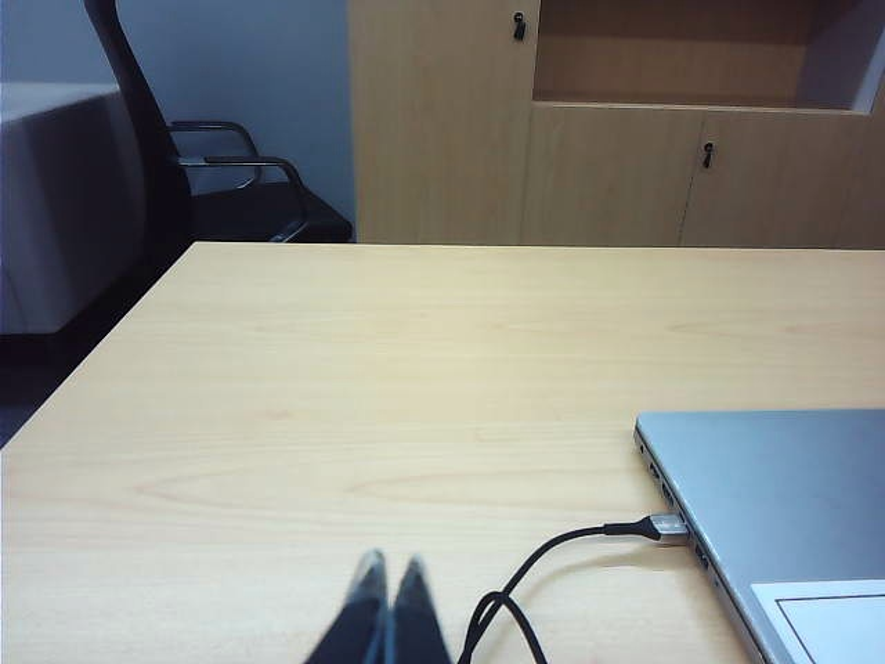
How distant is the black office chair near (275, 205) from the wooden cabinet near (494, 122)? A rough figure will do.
roughly 31 in
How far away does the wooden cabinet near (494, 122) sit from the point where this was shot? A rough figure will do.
roughly 72 in
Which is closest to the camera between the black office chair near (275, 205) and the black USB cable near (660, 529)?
the black USB cable
